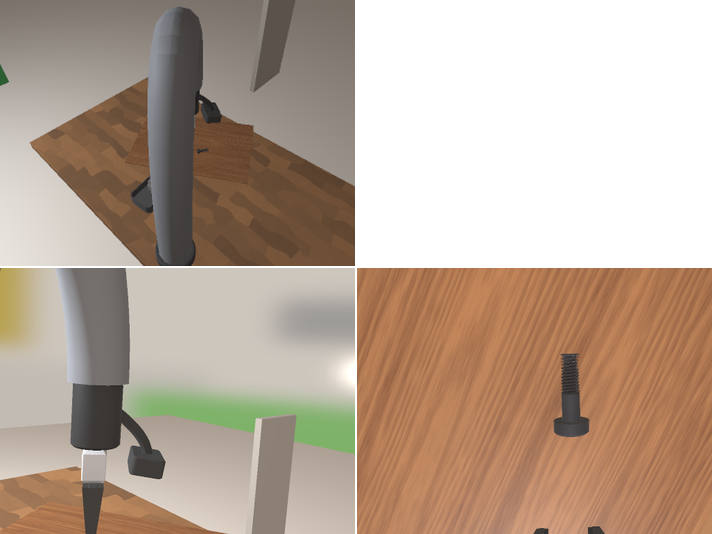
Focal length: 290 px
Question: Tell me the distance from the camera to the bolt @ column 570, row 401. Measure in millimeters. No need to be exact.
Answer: about 119 millimeters

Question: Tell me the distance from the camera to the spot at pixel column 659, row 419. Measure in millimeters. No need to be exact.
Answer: about 129 millimeters

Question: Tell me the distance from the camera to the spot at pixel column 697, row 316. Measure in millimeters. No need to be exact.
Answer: about 120 millimeters

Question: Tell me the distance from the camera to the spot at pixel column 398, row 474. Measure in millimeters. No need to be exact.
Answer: about 142 millimeters

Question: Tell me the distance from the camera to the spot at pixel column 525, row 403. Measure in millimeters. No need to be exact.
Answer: about 132 millimeters

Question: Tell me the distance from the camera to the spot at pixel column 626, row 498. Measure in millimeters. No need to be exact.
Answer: about 136 millimeters

